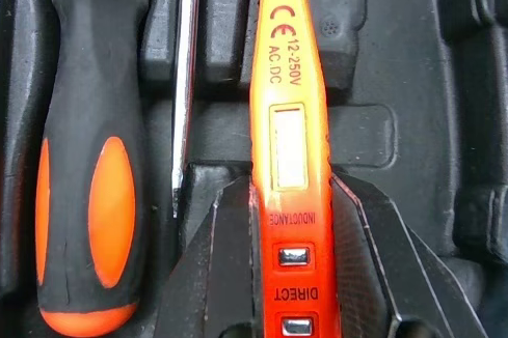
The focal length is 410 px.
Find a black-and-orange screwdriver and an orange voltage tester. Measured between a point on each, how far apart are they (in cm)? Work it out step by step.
Black-and-orange screwdriver: at (89, 196), depth ≈ 9.0 cm
Orange voltage tester: at (288, 102), depth ≈ 9.4 cm
Offset across the image ≈ 4.9 cm
Depth offset = 9.4 - 9.0 = 0.4 cm
Distance = √(offset across the image² + depth offset²) = √(4.9² + 0.4²) = 4.9 cm
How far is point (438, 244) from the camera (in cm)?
12.0
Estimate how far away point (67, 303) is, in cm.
8.8
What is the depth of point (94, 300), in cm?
8.9
